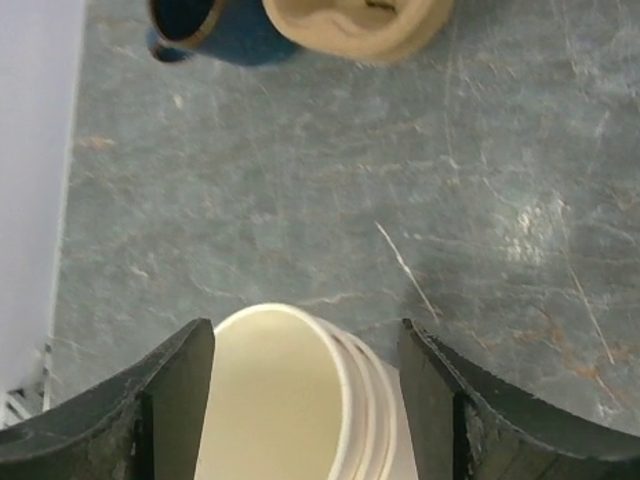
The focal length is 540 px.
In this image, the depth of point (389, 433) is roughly 7.8 in.
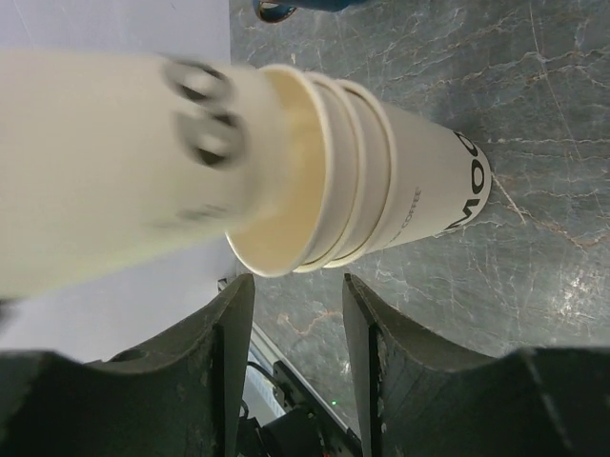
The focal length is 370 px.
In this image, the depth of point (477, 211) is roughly 9.1 in.
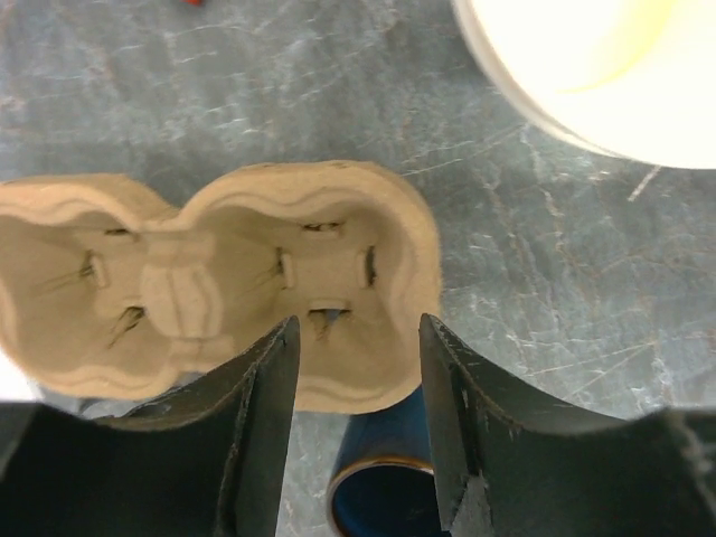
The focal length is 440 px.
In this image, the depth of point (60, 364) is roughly 8.5 in.
